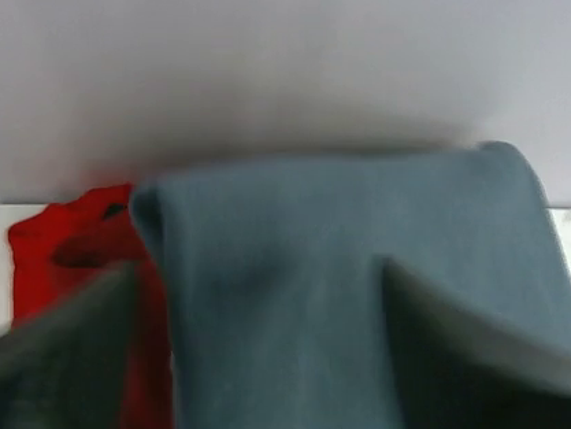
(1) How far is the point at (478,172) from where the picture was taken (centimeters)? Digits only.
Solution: 29.9
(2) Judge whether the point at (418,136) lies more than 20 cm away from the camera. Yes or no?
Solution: Yes
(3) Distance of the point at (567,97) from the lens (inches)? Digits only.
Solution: 11.5
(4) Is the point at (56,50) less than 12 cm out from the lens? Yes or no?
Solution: No
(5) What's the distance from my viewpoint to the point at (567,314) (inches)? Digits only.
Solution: 11.3
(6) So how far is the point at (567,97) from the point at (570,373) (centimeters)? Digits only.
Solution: 25.6
